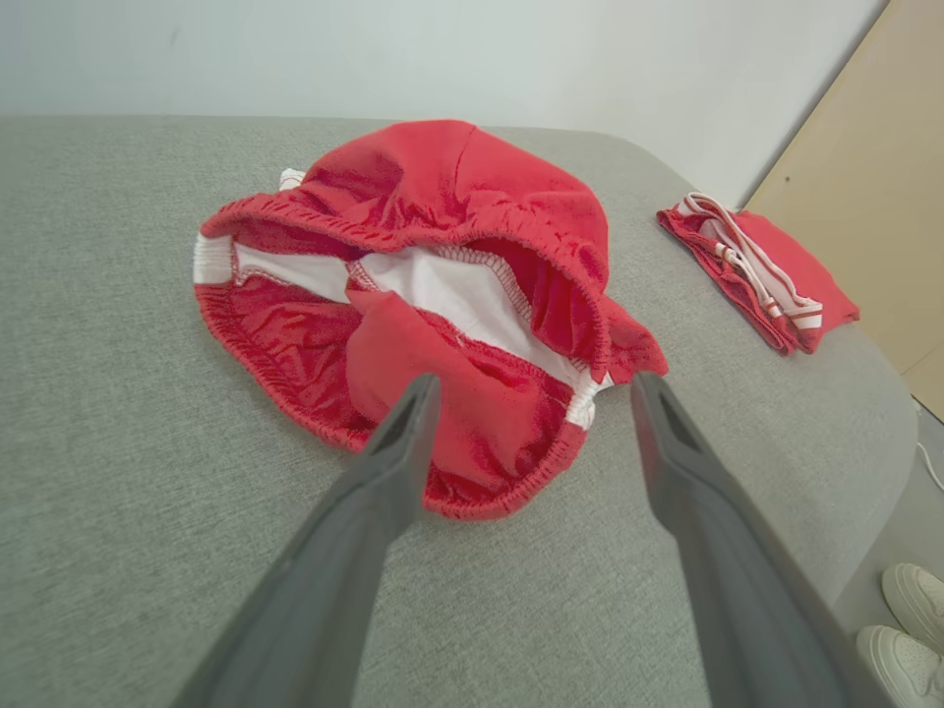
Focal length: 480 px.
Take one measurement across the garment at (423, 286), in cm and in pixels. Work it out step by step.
Real size ~ 15.3 cm
Edges: (311, 166), (577, 452)
Size in the image = sqrt((577 - 311)**2 + (452 - 166)**2) = 391 px
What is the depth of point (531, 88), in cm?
64.2
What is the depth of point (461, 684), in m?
0.163
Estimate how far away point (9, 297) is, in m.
0.174
